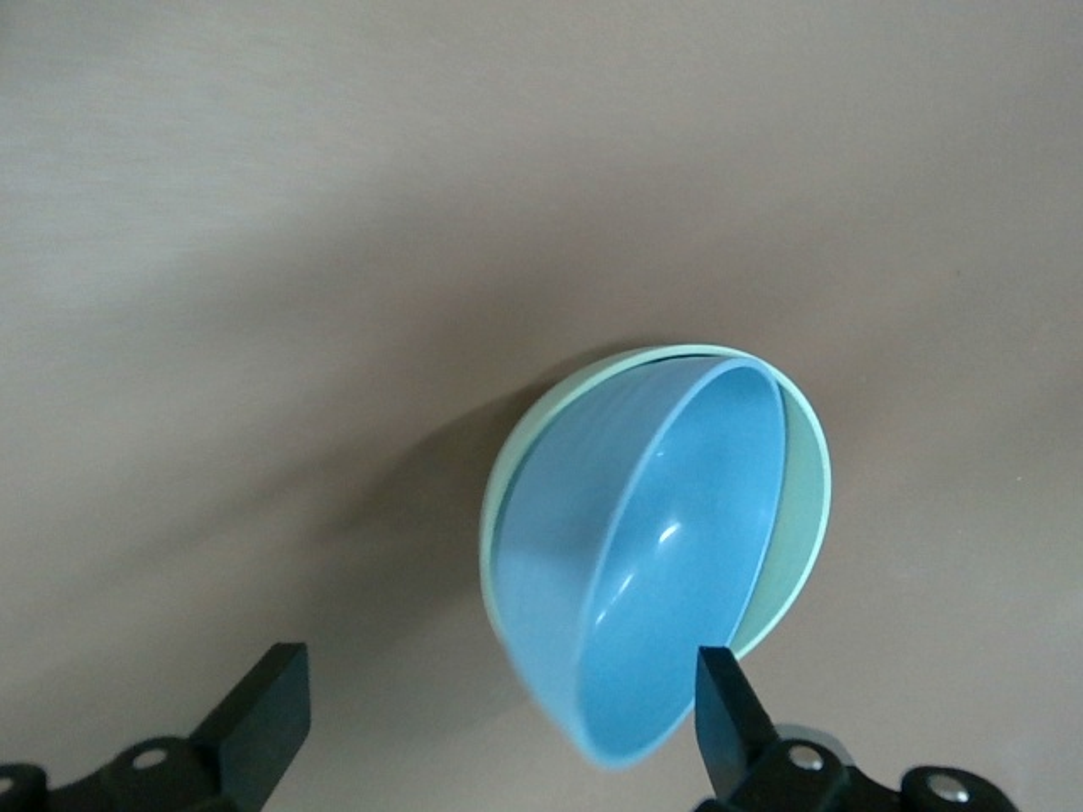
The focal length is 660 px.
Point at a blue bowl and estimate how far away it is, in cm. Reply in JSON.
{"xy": [654, 567], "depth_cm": 27.3}
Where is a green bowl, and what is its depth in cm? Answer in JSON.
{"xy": [796, 540], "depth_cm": 27.0}
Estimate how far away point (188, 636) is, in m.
0.240
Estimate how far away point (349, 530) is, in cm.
24.9
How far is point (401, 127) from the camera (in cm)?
21.7
